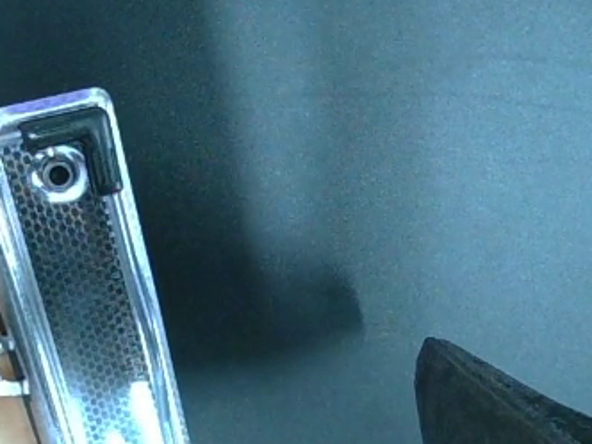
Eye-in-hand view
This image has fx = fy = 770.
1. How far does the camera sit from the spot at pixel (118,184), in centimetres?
13.6 cm.
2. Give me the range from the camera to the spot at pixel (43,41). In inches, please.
5.3 in.
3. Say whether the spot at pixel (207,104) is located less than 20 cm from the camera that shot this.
Yep.
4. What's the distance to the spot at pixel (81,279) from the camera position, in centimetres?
13.7 cm.
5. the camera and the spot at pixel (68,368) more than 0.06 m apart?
Yep.
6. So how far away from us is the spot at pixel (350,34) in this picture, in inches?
6.1 in.
